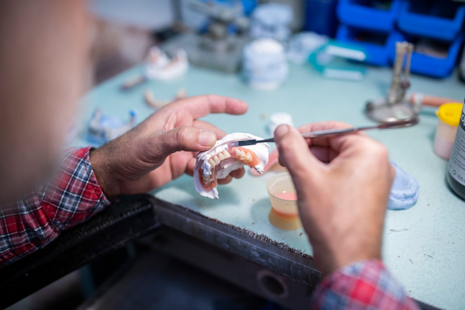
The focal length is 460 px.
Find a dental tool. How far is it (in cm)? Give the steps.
Position in the image: (341, 131)
Opposite edges: (235, 142), (419, 120)
Size in the image = sqrt((419 - 235)^2 + (142 - 120)^2) = 185 px
True size: about 16.2 cm
Distance from the camera = focal length * true size / size in the image = 460 * 16.2 / 185 = 40.3 cm
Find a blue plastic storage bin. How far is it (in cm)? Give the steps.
Position in the image: (370, 43)
Opposite edges: (338, 29), (390, 52)
Size in the image = sqrt((390 - 338)^2 + (52 - 29)^2) = 57 px
True size: about 9.5 cm
Distance from the camera = focal length * true size / size in the image = 460 * 9.5 / 57 = 76.7 cm
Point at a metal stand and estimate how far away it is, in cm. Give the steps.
Position in the image: (395, 91)
Opposite edges: (385, 123), (408, 42)
Size in the image = sqrt((408 - 385)^2 + (123 - 42)^2) = 84 px
True size: about 11.4 cm
Distance from the camera = focal length * true size / size in the image = 460 * 11.4 / 84 = 62.4 cm
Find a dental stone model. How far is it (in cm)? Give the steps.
Position in the image: (227, 161)
Opposite edges: (194, 181), (263, 143)
Size in the image = sqrt((263 - 194)^2 + (181 - 143)^2) = 79 px
True size: about 8.0 cm
Distance from the camera = focal length * true size / size in the image = 460 * 8.0 / 79 = 46.6 cm
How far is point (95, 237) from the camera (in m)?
0.482
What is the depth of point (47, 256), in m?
0.453
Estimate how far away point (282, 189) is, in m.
0.494
